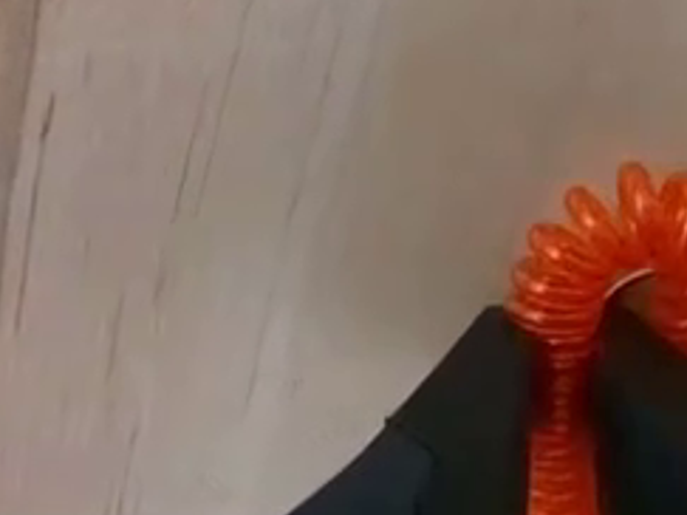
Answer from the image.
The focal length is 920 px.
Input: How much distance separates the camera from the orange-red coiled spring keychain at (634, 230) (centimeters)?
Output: Approx. 9 cm
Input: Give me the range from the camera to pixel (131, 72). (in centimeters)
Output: Approx. 10 cm
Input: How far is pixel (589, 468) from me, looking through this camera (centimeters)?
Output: Approx. 10 cm
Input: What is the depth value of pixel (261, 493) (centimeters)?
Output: Approx. 12 cm
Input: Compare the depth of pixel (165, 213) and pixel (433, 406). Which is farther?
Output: Pixel (165, 213)
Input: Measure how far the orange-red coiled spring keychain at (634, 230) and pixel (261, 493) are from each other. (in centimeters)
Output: Approx. 6 cm
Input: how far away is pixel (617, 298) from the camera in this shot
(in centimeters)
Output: Approx. 10 cm
